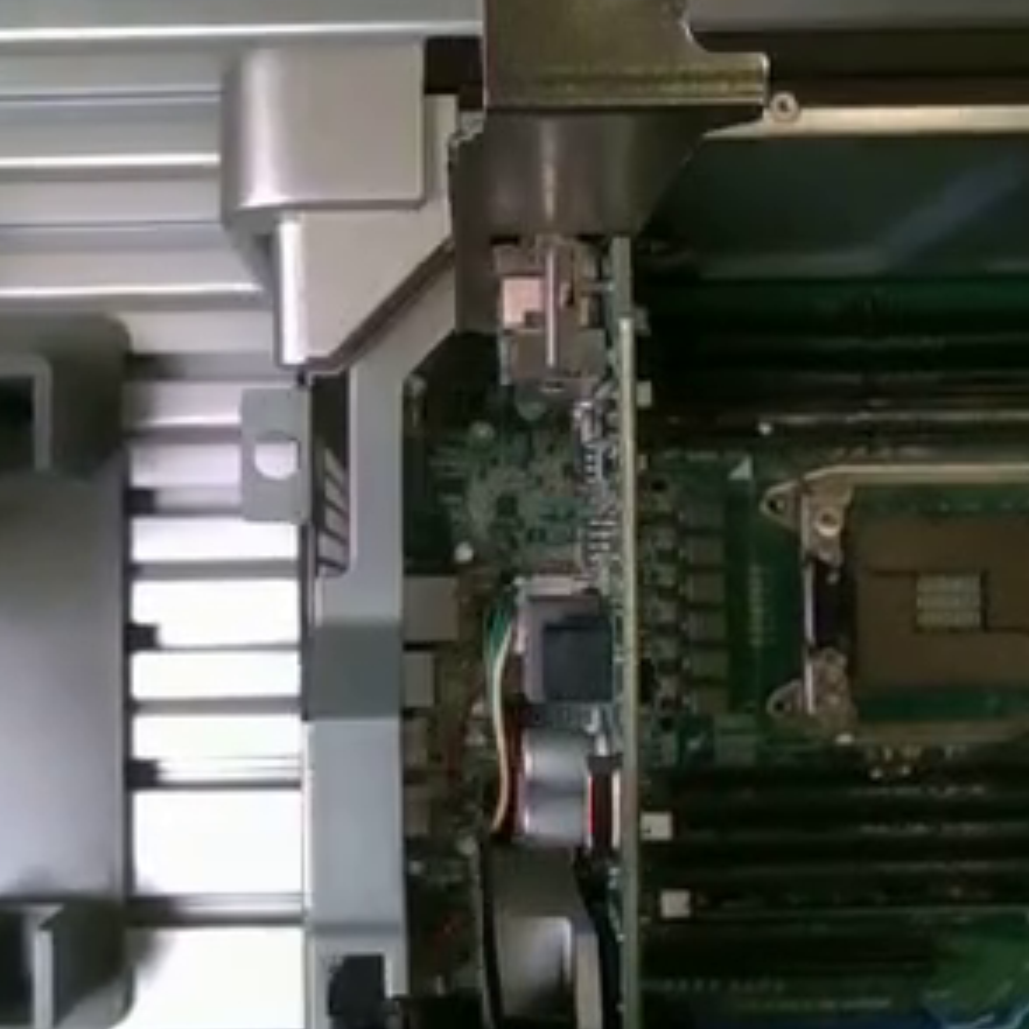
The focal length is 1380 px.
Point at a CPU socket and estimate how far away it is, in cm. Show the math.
Position in the image: (953, 586)
Endpoints: (937, 468), (942, 741)
Span in the image = sqrt((942 - 937)^2 + (741 - 468)^2) = 273 px
Real span ≈ 7.6 cm
Depth = focal length * real span / span in the image = 1380 * 7.6 / 273 = 38.4 cm
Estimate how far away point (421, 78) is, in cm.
24.0
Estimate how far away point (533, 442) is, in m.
0.388
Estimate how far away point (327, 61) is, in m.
0.241
